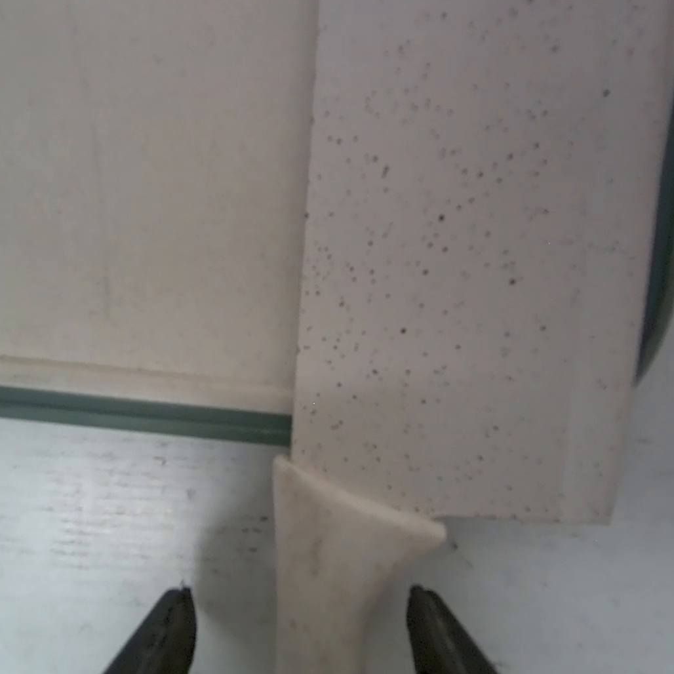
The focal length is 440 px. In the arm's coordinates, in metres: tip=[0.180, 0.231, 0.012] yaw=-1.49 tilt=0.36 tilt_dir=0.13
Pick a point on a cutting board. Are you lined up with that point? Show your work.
Cutting board: at (0, 176)
Going straight down, the gripper lands at: (290, 616)
Offset right in the picture ≈ -0.060 m
Offset up in the picture ≈ 0.086 m
Picture right, in the arm's axes = (cos(yaw), sin(yaw)) = (cos(-1.49), sin(-1.49)) = (0.081, -0.997)
Picture up, in the arm's axes = (-sin(yaw), cos(yaw)) = (0.997, 0.081)
Move = offset right × picture right + offset up × picture up = -0.060 × (0.081, -0.997) + 0.086 × (0.997, 0.081) = (0.081, 0.067) m
New position = tip + move = (0.180, 0.231) + (0.081, 0.067) = (0.261, 0.298) m
Distance to move = √(0.081² + 0.067²) = 0.105 m
Lined up (within 0.02 m)? 0.105 ≥ 0.02, so no
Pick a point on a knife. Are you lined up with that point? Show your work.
Knife: at (476, 245)
Going straight down, the gripper lands at: (290, 616)
Offset right in the picture ≈ 0.035 m
Offset up in the picture ≈ 0.072 m
Picture right, in the arm's axes = (cos(yaw), sin(yaw)) = (cos(-1.49), sin(-1.49)) = (0.081, -0.997)
Picture up, in the arm's axes = (-sin(yaw), cos(yaw)) = (0.997, 0.081)
Move = offset right × picture right + offset up × picture up = 0.035 × (0.081, -0.997) + 0.072 × (0.997, 0.081) = (0.075, -0.029) m
New position = tip + move = (0.180, 0.231) + (0.075, -0.029) = (0.255, 0.202) m
Distance to move = √(0.075² + (-0.029)²) = 0.080 m
Lined up (within 0.02 m)? 0.080 ≥ 0.02, so no
